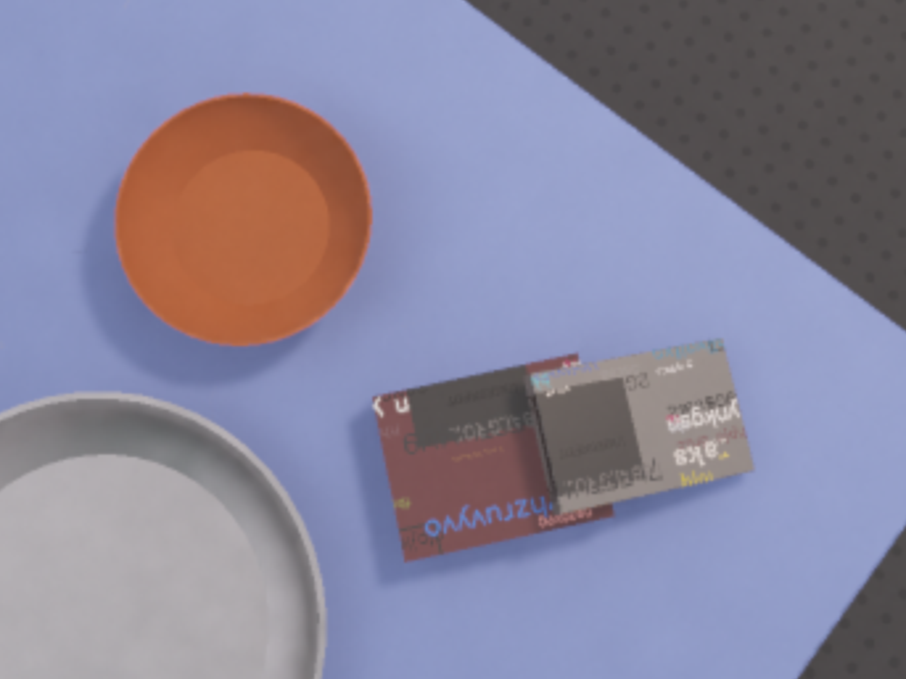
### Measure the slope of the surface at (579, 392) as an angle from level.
~17°

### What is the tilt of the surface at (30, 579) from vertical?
~90°

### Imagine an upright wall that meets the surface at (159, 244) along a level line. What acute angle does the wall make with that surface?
~49°

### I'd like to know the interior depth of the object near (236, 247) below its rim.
~26 millimetres

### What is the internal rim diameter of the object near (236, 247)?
~125 millimetres

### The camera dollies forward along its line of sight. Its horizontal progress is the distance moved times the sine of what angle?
~6°

